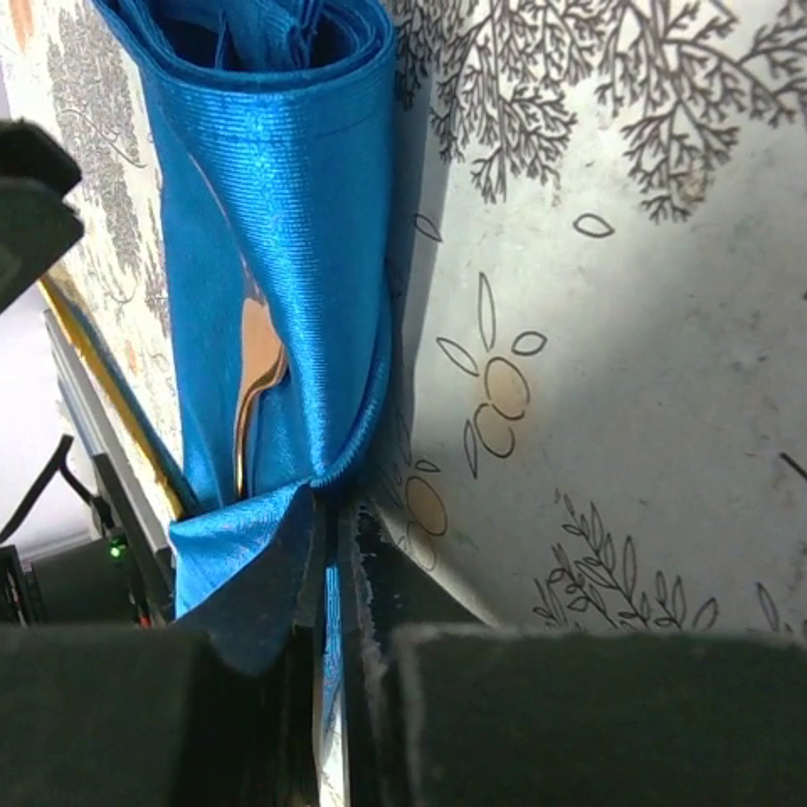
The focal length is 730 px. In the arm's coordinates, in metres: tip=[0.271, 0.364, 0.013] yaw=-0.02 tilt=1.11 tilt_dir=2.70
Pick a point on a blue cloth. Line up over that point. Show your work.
Blue cloth: at (284, 155)
Spot straight below the gripper: (369, 489)
Gap right in the image ~ 0.018 m, after correcting for the viewing angle (in raw pixels, the point is left of the landing spot)
Gap up in the image ~ 0.071 m
Image right, in the arm's axes = (cos(yaw), sin(yaw)) = (cos(-0.02), sin(-0.02)) = (1.000, -0.020)
Image up, in the arm's axes = (-sin(yaw), cos(yaw)) = (0.020, 1.000)
Move = gap right * image right + gap up * image up = 0.018 * (1.000, -0.020) + 0.071 * (0.020, 1.000) = (0.019, 0.071) m
Goal = tip + move = (0.271, 0.364) + (0.019, 0.071) = (0.290, 0.435) m
Distance to move = sqrt(0.019**2 + 0.071**2) = 0.073 m
Already lined up (within 0.02 m)? 0.073 >= 0.02, so no
